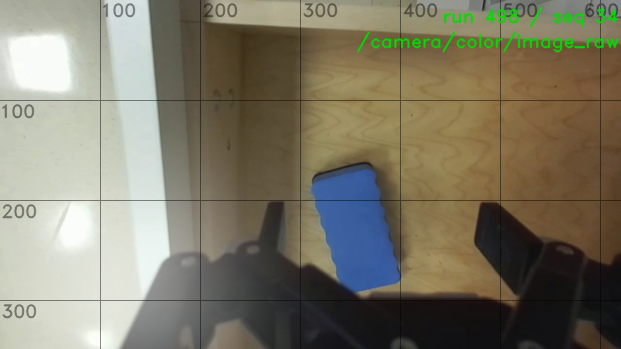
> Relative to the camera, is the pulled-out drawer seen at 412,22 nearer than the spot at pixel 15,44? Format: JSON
{"value": true}
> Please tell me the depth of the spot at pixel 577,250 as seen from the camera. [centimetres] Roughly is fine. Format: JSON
{"value_cm": 12}
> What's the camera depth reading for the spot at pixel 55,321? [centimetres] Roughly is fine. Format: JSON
{"value_cm": 38}
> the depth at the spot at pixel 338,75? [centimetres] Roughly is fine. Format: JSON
{"value_cm": 29}
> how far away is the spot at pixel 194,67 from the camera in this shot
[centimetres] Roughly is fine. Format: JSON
{"value_cm": 17}
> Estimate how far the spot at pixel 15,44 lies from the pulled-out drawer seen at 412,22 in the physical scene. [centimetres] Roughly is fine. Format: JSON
{"value_cm": 31}
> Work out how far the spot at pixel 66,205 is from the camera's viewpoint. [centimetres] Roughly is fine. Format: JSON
{"value_cm": 34}
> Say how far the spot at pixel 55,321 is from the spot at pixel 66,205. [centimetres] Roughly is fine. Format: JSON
{"value_cm": 14}
